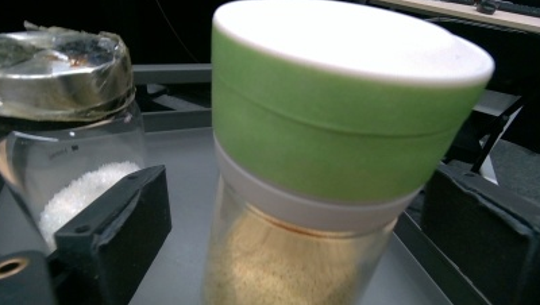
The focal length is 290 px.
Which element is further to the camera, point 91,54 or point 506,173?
point 506,173

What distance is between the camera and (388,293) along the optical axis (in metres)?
0.177

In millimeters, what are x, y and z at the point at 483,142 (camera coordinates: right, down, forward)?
(792, -37, 1083)

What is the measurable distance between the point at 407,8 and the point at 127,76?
132.2 cm

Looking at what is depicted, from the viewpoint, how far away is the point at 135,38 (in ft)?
4.244

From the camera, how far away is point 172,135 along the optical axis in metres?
0.276

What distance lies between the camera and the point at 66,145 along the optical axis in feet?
0.388

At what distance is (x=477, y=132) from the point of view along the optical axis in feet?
3.637

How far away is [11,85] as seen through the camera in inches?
4.05

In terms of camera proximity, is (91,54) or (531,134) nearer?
(91,54)

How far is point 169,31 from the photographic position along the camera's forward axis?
1.380 m

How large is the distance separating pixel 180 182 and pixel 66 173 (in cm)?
10.4

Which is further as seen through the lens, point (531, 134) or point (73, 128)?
point (531, 134)

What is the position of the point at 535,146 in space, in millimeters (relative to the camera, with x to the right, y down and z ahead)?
(1623, -37, 1794)

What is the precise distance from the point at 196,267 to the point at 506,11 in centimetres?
157.8

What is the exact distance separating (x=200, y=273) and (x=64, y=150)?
0.098m

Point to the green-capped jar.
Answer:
(320, 162)

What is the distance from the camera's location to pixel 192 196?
21.7 centimetres
